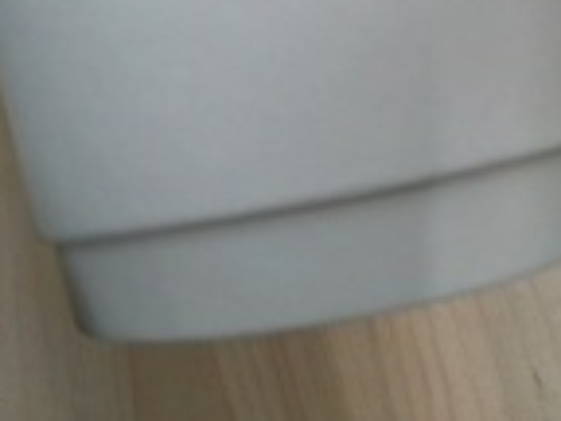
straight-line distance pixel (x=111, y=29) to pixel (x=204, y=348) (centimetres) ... 13.4
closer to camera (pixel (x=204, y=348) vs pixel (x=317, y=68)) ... pixel (x=317, y=68)
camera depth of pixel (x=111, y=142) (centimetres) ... 8.6
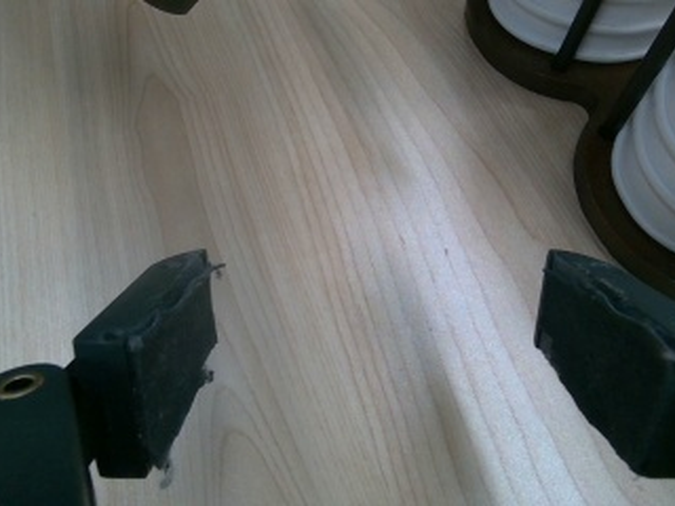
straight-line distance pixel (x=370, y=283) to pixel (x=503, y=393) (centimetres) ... 5.9
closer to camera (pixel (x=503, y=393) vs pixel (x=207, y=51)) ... pixel (x=503, y=393)
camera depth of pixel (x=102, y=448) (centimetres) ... 6.9
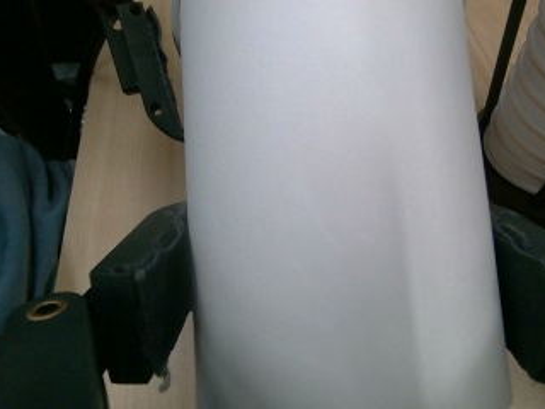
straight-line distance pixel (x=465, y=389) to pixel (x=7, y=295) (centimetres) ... 22.7
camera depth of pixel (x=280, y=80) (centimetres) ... 6.7
